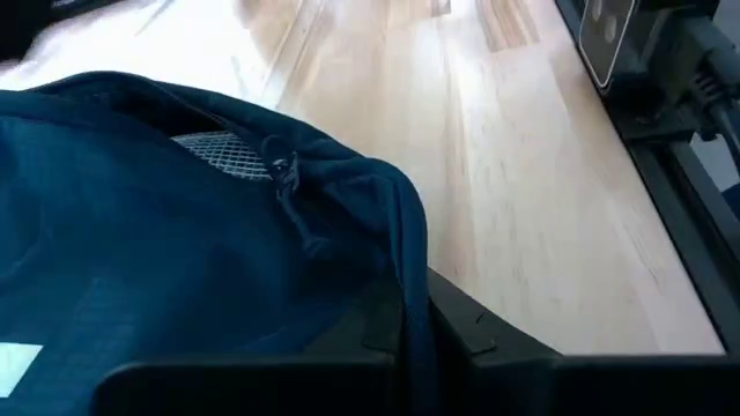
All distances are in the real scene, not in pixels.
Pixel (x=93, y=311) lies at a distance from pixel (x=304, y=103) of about 15.9 cm.
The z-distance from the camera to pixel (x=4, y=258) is 15.0 cm.
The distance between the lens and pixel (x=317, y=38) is 29.4 cm.
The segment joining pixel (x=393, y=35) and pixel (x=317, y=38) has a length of 6.8 cm.
